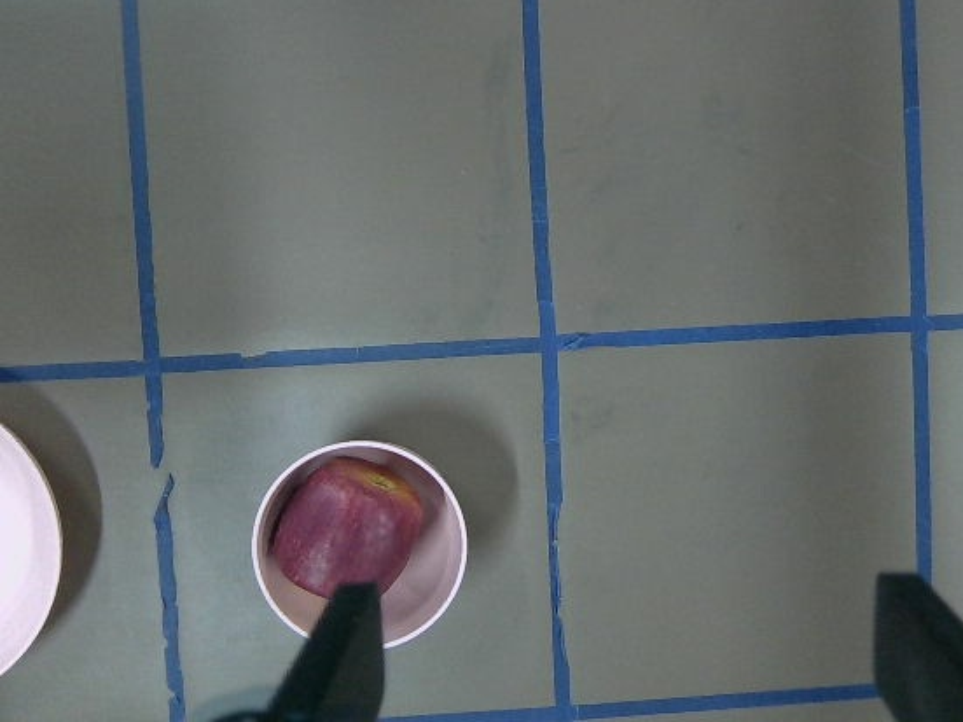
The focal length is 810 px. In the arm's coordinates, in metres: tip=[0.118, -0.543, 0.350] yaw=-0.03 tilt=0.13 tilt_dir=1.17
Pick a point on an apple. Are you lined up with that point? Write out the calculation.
Apple: at (346, 528)
Where the gripper would land: (562, 406)
Offset right in the image ≈ -0.125 m
Offset up in the image ≈ -0.062 m
Image right, in the arm's axes = (cos(yaw), sin(yaw)) = (cos(-0.03), sin(-0.03)) = (1.000, -0.030)
Image up, in the arm's axes = (-sin(yaw), cos(yaw)) = (0.030, 1.000)
Move = offset right × image right + offset up × image up = -0.125 × (1.000, -0.030) + (-0.062) × (0.030, 1.000) = (-0.127, -0.058) m
Goal = tip + move = (0.118, -0.543) + (-0.127, -0.058) = (-0.009, -0.601) m
Distance to move = √((-0.127)² + (-0.058)²) = 0.140 m
Lined up (within 0.02 m)? 0.140 ≥ 0.02, so no
